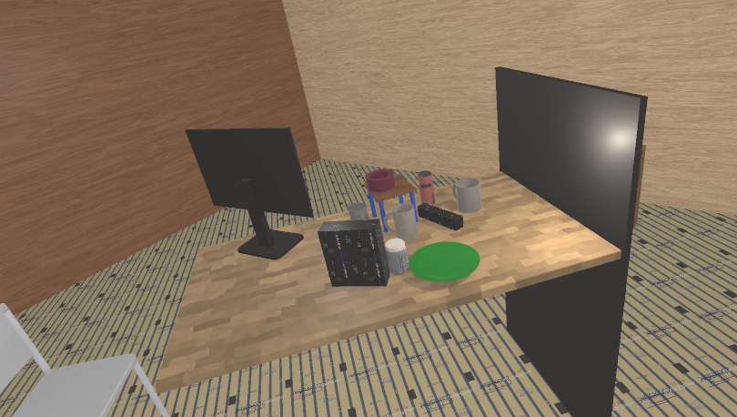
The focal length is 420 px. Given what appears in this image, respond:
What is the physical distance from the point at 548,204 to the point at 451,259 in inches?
18.50

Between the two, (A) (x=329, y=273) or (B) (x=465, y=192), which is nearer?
(A) (x=329, y=273)

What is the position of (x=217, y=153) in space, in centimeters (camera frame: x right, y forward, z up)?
(-54.1, 150.9, 19.7)

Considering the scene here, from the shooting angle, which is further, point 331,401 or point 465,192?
point 331,401

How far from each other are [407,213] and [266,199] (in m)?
0.505

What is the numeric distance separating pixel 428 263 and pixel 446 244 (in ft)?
0.341

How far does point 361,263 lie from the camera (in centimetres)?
122.8

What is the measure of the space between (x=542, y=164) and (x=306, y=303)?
3.125ft

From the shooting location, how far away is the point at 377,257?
1204 millimetres

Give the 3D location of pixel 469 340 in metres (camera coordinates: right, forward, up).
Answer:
(0.536, 2.227, -0.707)

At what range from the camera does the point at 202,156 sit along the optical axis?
5.127ft

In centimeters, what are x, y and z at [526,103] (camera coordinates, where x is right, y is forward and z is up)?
(56.5, 149.7, 37.6)

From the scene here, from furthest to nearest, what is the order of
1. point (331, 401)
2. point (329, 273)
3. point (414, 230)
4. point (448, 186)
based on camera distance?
point (331, 401) > point (448, 186) > point (414, 230) > point (329, 273)

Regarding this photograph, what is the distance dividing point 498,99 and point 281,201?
959 mm

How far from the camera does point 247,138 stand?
1.393m

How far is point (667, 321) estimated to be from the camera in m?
2.101

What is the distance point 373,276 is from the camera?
1240 millimetres

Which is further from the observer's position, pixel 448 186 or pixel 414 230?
pixel 448 186

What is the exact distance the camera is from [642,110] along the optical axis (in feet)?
3.322

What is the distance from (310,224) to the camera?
170.6cm

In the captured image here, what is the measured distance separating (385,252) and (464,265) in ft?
0.798

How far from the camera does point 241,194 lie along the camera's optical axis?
61.10 inches

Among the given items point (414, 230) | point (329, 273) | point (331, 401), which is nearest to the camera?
point (329, 273)
